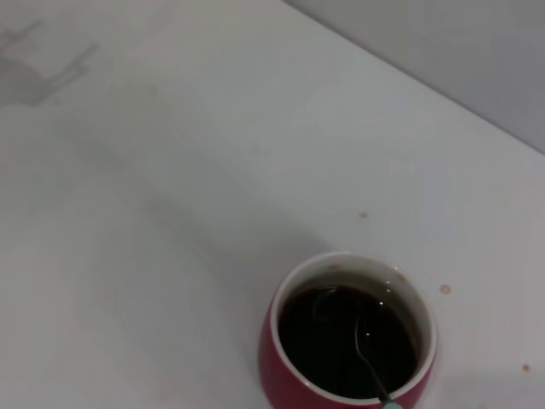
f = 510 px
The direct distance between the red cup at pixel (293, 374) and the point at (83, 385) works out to 15.0 cm.
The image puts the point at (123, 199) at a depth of 38.4 cm.
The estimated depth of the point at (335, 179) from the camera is 40.0 cm.
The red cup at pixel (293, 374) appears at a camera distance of 23.0 cm.
